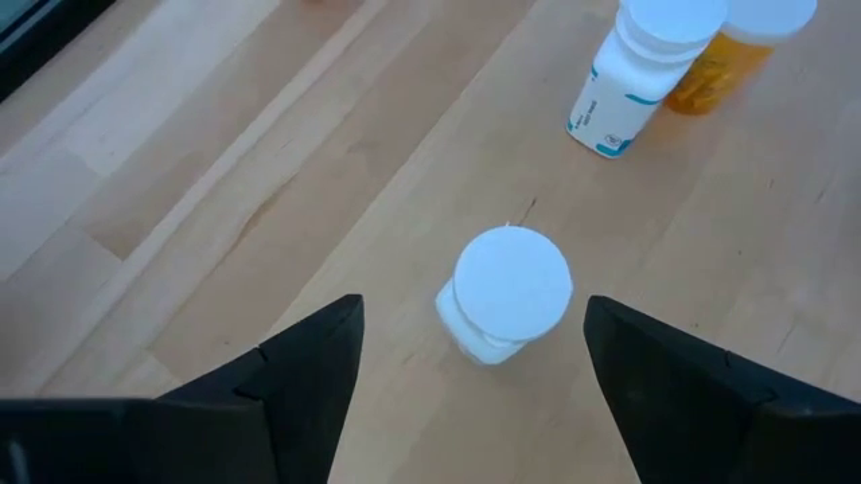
Rotate the picture 90 degrees clockwise: which edge, top or bottom, is the orange bottle near x=763, y=20 now closer to?
bottom
If the picture were mirrored horizontally, on which side of the white cap near x=513, y=283 would the white bottle near x=665, y=28 show up, right or left?
left
If the white cap near x=513, y=283 and the orange bottle near x=763, y=20 swapped places, on which side of the white cap near x=513, y=283 would the orange bottle near x=763, y=20 then be in the image, right or left?
left
Looking from the bottom of the picture upward, is the white bottle near x=665, y=28 seen later than the white cap near x=513, y=283?
yes
